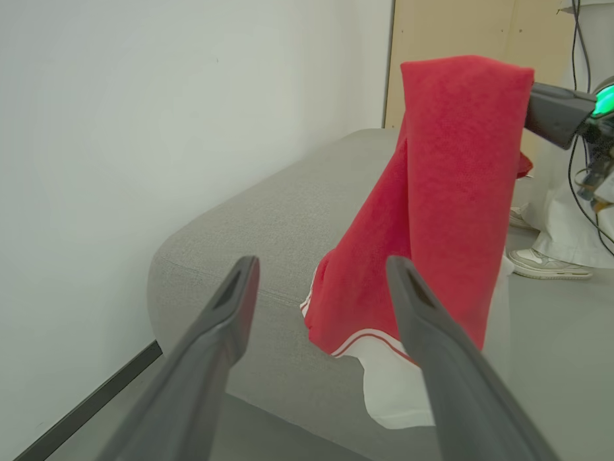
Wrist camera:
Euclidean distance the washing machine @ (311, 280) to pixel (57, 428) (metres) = no washing machine visible
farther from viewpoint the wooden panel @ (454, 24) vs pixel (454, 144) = wooden panel @ (454, 24)
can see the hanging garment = Y
